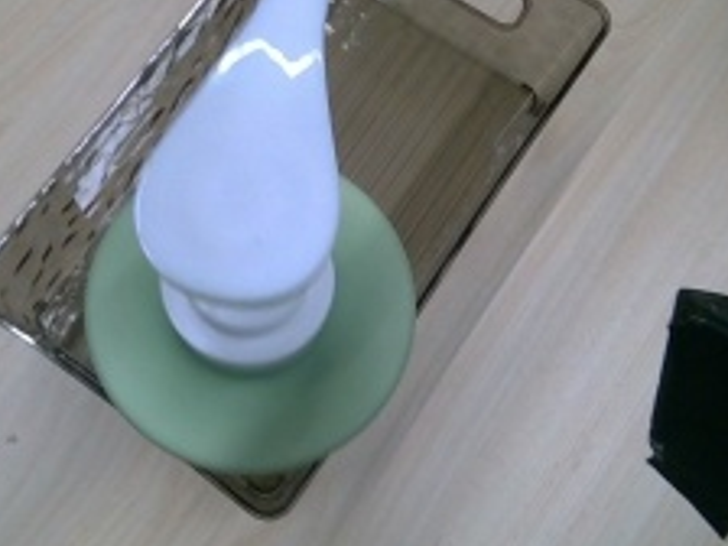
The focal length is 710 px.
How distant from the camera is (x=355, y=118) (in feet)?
1.251

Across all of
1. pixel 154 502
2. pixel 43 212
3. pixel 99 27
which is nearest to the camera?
pixel 43 212

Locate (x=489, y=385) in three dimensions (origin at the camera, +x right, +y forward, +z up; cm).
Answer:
(6.0, 35.9, -5.5)

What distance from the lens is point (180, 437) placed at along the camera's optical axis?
0.156m

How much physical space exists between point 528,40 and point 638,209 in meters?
0.105

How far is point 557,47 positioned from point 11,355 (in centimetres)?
30.8

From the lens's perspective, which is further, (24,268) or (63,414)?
(63,414)

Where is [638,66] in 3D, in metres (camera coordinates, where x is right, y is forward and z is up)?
(0.147, 0.410, 0.112)

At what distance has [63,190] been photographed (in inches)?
11.18

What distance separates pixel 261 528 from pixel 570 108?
271mm

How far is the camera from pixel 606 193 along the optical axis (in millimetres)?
390

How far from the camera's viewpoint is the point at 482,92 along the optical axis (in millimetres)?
394

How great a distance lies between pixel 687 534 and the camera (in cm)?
35.5

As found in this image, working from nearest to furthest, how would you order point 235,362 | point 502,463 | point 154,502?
point 235,362 → point 154,502 → point 502,463

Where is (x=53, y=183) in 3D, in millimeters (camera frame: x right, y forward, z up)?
(-127, 275, 37)

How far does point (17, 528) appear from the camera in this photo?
1.028 ft

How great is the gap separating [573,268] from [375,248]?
0.231m

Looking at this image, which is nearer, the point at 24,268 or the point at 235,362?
the point at 235,362

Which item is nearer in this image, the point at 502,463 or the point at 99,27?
the point at 502,463

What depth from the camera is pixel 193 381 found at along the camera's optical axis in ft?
0.517

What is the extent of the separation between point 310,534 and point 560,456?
126 mm

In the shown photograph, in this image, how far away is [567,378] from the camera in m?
0.365
